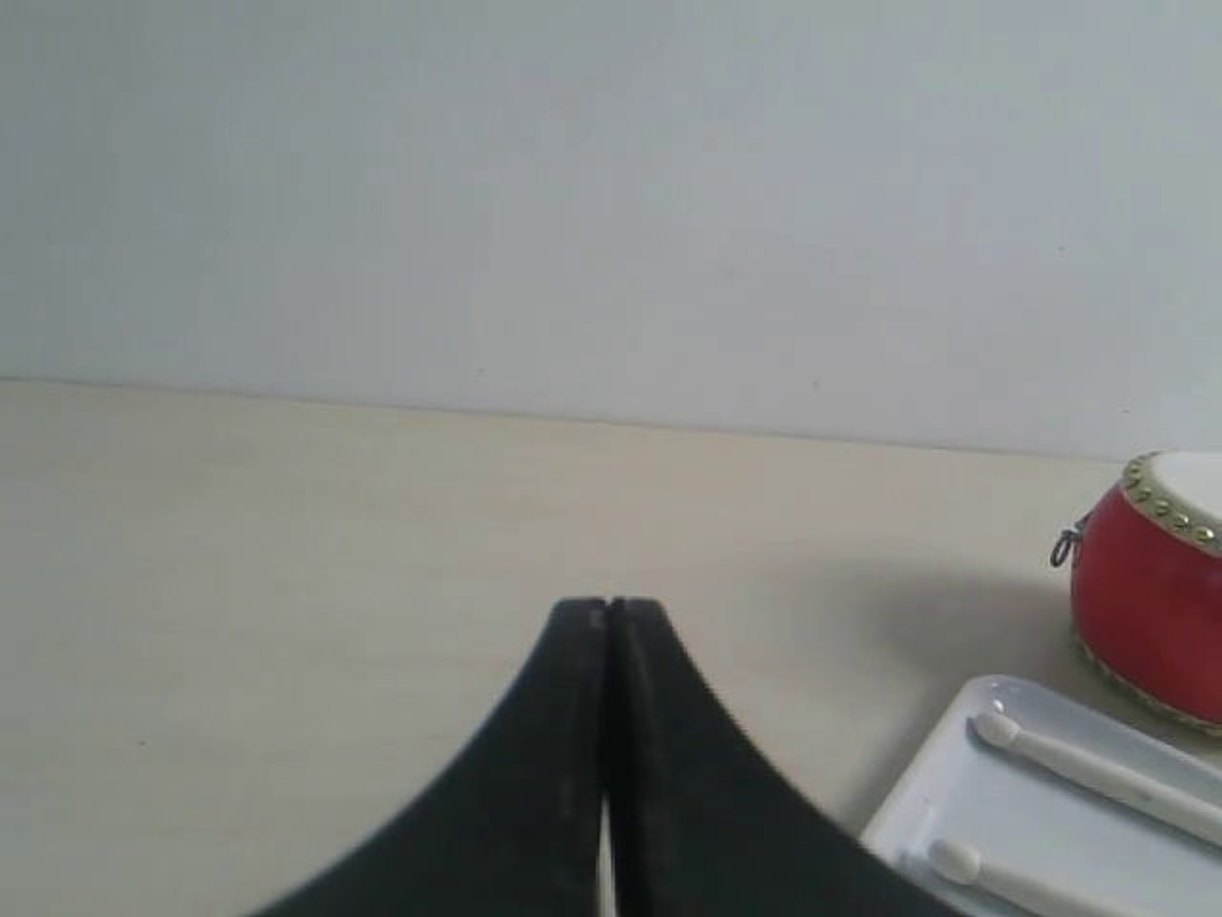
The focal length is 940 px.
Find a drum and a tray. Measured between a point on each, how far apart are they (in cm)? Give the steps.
Drum: at (1156, 612), depth ≈ 44.6 cm
Tray: at (1098, 841), depth ≈ 38.3 cm
Gap in the image plane ≈ 9.9 cm
Depth gap = 44.6 - 38.3 = 6.3 cm
Total distance = √(gap in the image plane² + depth gap²) = √(9.9² + 6.3²) = 11.7 cm
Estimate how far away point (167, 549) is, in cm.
48.9
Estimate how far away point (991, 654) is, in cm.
49.2
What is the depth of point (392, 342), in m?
0.655
